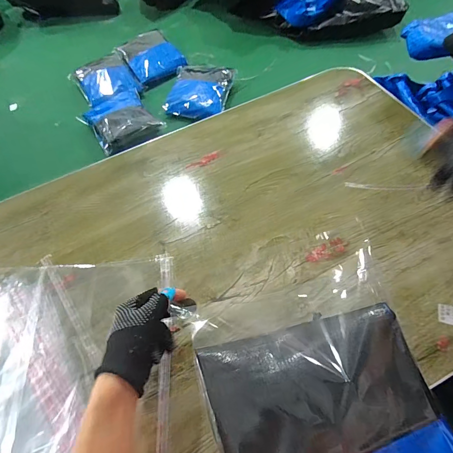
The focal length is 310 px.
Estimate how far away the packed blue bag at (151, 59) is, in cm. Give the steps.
Edges: (139, 34), (168, 79)
Real size ≈ 25.1 cm
Apparent size = √((168 − 139)² + (79 − 34)²) = 54 px
Distance = focal length × real size / apparent size = 310 × 25.1 / 54 = 144.1 cm
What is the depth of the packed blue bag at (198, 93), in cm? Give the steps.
Edges: (164, 112), (233, 69)
Real size ≈ 34.6 cm
Apparent size = √((233 − 164)² + (112 − 69)²) = 81 px
Distance = focal length × real size / apparent size = 310 × 34.6 / 81 = 132.4 cm
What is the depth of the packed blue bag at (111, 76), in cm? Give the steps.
Edges: (81, 92), (131, 70)
Real size ≈ 24.8 cm
Apparent size = √((131 − 81)² + (92 − 70)²) = 55 px
Distance = focal length × real size / apparent size = 310 × 24.8 / 55 = 139.8 cm
